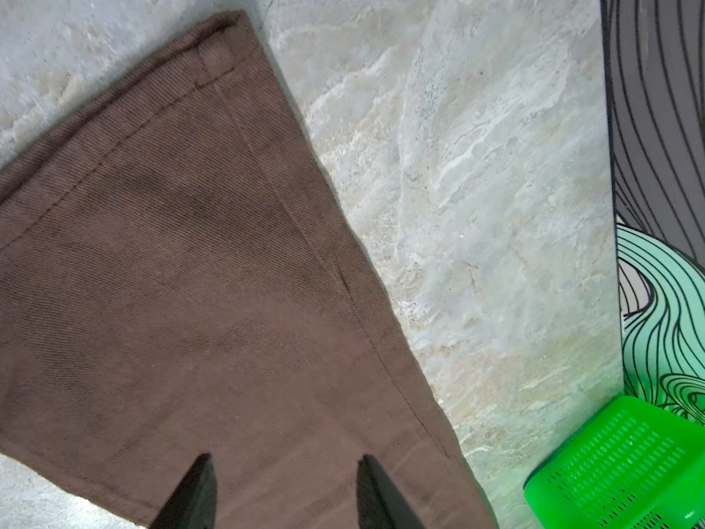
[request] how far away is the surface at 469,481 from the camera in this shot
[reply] 18.1 in.
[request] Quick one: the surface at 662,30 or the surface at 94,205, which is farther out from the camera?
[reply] The surface at 662,30.
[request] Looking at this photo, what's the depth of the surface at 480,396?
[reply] 15.2 in.
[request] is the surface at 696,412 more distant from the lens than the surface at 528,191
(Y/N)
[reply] Y.
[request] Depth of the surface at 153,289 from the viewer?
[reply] 6.5 in.
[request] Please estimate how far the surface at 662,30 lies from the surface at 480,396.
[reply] 11.5 in.
